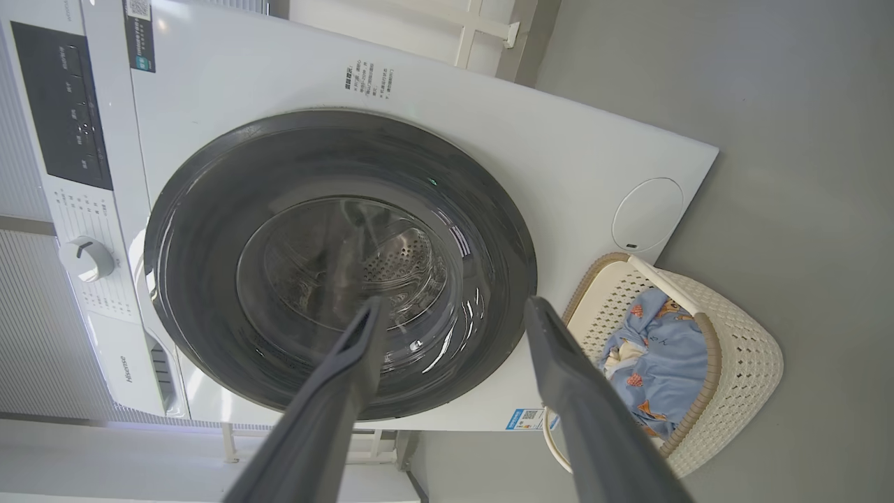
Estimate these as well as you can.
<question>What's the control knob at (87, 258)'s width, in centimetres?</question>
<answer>I'd put it at 5.3cm.</answer>
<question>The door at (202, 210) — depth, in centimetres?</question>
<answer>That's 34.9cm.</answer>
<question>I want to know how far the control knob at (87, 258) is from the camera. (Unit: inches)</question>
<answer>The control knob at (87, 258) sits about 14.4in away.</answer>
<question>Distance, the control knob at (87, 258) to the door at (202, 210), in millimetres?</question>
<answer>It's about 155mm.</answer>
